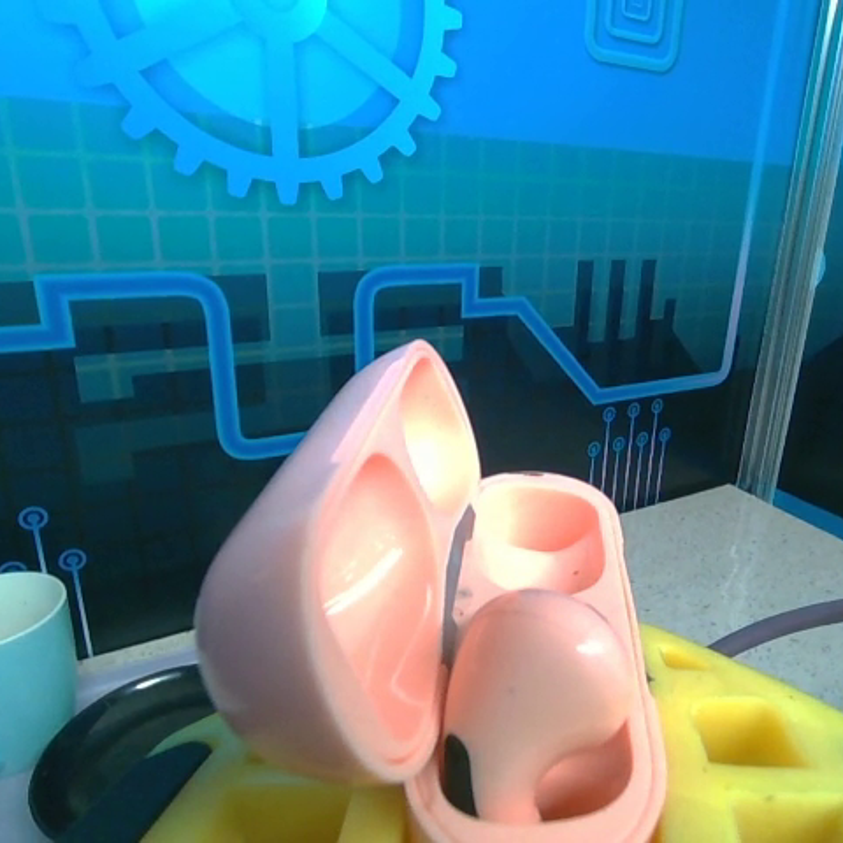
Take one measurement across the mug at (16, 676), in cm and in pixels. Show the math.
True size ≈ 12.1 cm
Edges: (16, 573), (16, 771)
Apparent size = 771 - 573 = 198 px
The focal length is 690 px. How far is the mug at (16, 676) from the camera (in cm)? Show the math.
Depth = focal length · true size / apparent size = 690 · 12.1 / 198 = 42.2 cm
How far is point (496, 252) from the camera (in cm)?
63.2
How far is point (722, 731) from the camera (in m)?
0.069
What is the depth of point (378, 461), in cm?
6.5
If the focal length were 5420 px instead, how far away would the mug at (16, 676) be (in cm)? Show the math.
Depth = focal length · true size / apparent size = 5420 · 12.1 / 198 = 331.2 cm
